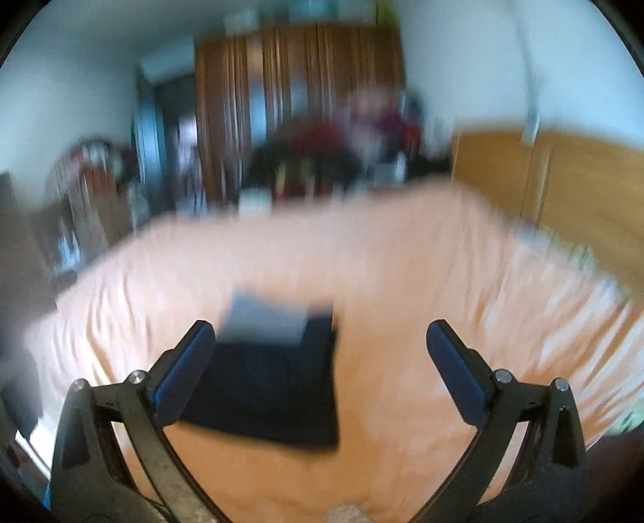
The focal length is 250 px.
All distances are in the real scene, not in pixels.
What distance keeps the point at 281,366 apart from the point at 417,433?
0.797 feet

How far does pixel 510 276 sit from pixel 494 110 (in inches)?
37.87

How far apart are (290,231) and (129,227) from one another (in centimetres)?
170.7

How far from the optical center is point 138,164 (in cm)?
190.2

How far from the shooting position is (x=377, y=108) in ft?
4.999

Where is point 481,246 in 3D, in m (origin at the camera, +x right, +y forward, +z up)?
(0.463, 0.588, 0.028)

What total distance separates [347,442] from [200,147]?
7.863ft

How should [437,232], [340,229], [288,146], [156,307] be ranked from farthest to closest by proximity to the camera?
[288,146] > [340,229] > [437,232] > [156,307]

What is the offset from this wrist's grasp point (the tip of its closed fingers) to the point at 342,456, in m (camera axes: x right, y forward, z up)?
(0.032, 0.121, -0.231)

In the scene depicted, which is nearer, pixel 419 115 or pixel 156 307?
pixel 156 307

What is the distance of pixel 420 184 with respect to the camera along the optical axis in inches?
49.11

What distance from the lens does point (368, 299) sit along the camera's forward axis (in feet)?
1.871

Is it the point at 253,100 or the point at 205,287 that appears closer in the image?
the point at 205,287

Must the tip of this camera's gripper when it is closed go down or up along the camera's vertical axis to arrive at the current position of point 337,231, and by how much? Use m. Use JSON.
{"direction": "up", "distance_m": 0.136}

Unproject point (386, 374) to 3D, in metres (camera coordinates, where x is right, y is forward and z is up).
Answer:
(0.116, 0.374, -0.200)

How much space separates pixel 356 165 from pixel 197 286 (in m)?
1.241

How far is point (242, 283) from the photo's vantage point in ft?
2.212

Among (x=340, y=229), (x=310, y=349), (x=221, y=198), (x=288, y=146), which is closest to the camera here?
(x=310, y=349)

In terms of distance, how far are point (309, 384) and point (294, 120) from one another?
1695mm

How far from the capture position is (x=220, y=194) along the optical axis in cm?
212.6

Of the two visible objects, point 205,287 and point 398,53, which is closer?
point 205,287

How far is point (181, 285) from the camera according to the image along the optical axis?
2.198ft

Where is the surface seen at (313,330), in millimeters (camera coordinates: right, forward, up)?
(-8, 449, -139)

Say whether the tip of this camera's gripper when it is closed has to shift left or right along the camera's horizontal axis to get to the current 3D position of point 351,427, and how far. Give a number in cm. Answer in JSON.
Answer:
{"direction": "right", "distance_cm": 4.7}

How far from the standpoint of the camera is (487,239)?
0.592 meters

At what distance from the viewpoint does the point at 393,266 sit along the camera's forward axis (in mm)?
682

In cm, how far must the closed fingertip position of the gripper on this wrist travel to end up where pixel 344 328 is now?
38.3
